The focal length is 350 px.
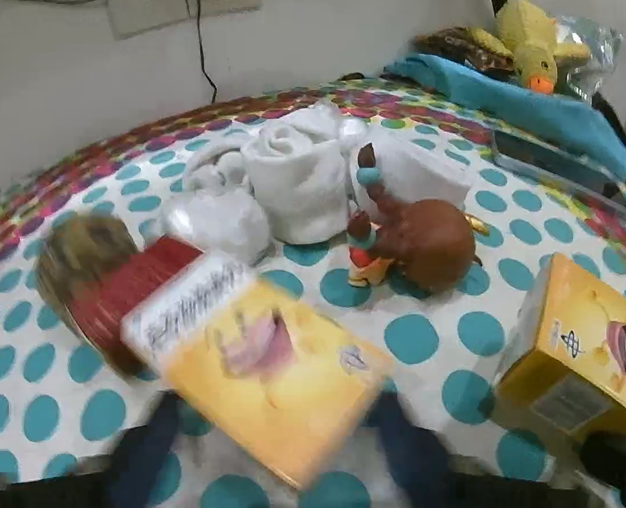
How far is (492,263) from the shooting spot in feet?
0.581

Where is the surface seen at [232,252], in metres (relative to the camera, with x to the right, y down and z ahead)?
(-0.037, -0.001, 0.157)

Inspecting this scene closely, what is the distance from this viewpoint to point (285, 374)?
9.5 cm

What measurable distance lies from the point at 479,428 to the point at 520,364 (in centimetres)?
4.0

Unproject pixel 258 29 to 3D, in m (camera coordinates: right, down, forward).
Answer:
(-0.057, -0.275, 0.356)

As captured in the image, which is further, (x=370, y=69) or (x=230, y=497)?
(x=370, y=69)

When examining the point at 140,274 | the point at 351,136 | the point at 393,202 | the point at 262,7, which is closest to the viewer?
the point at 140,274

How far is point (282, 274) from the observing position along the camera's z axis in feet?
0.565

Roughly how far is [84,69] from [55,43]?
0.170 feet

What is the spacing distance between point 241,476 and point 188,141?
290 mm

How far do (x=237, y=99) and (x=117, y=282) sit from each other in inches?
13.33

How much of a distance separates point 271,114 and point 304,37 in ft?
0.478

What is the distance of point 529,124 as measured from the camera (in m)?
0.328

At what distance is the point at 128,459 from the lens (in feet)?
0.212

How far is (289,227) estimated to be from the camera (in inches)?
7.00

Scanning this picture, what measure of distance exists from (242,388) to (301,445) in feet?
0.077

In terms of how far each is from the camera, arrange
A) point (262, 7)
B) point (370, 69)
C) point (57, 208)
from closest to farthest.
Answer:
point (57, 208)
point (262, 7)
point (370, 69)

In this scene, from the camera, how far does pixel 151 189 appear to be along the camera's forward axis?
24.3cm

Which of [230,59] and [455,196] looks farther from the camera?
[230,59]

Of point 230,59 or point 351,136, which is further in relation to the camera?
point 230,59

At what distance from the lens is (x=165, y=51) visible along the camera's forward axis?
0.325 metres

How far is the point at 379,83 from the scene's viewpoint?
43.3 centimetres

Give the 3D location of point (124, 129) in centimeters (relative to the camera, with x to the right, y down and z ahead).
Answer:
(-21.9, -15.7, 35.5)
